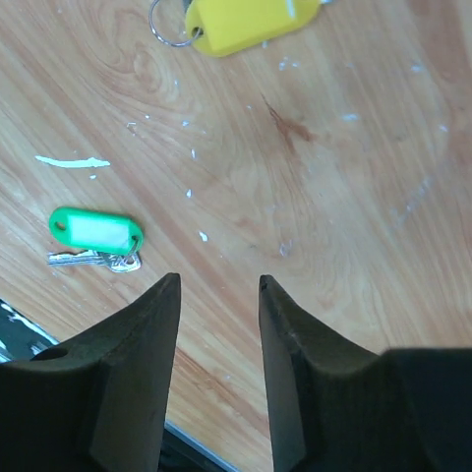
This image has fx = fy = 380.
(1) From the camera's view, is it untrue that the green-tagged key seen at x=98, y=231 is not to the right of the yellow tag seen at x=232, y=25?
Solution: no
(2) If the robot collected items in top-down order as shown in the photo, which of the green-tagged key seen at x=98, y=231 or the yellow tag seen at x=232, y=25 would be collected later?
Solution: the green-tagged key
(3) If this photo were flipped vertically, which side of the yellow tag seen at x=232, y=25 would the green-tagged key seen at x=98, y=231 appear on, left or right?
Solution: left
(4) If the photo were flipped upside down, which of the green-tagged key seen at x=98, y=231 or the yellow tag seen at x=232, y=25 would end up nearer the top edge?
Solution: the green-tagged key
